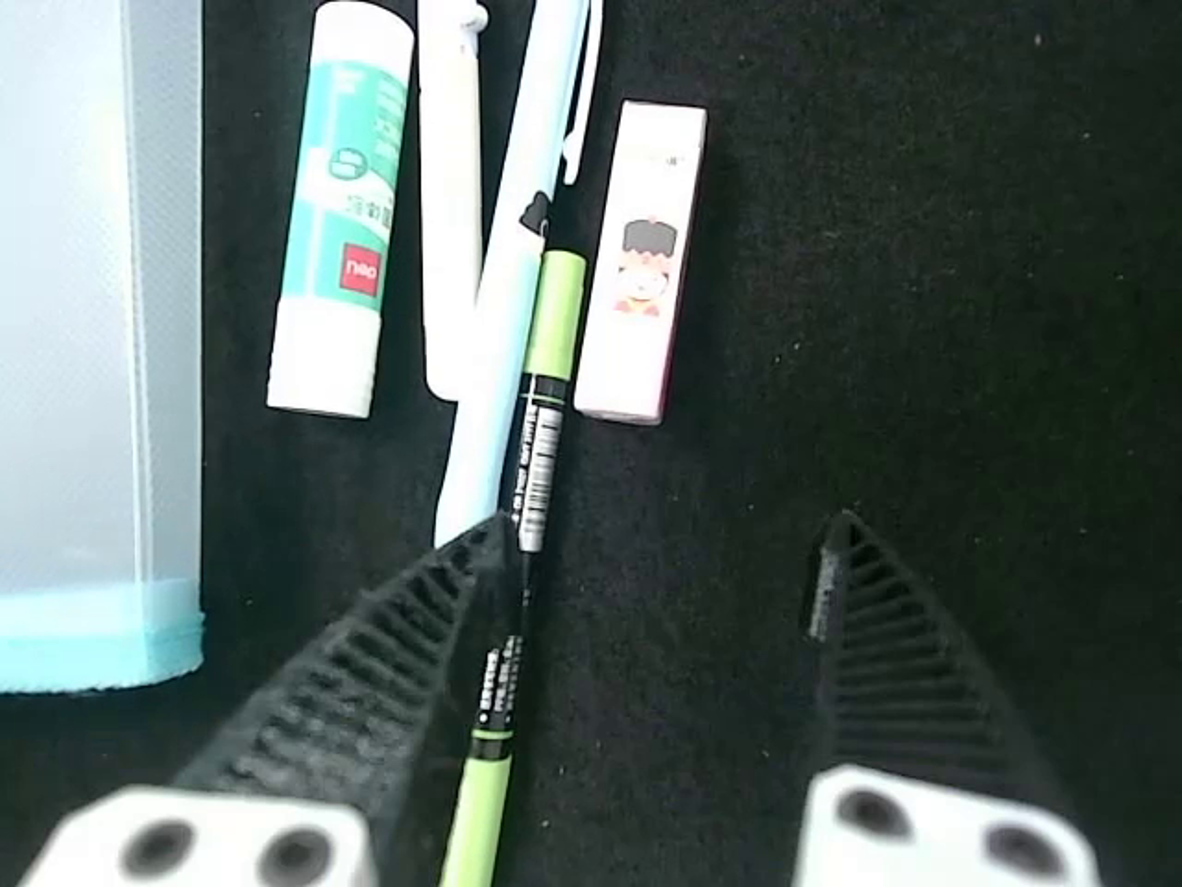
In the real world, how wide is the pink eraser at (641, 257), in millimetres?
Maybe 16 millimetres.
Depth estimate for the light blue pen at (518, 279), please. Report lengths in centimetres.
It's about 16.3 centimetres away.
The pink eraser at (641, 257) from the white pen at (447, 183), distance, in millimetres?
Roughly 45 millimetres in a straight line.
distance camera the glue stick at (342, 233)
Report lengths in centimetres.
16.5 centimetres, roughly.
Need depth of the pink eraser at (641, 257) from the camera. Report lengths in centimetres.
Depth: 15.6 centimetres.
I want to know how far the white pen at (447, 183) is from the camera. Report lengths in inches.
Roughly 6.7 inches.
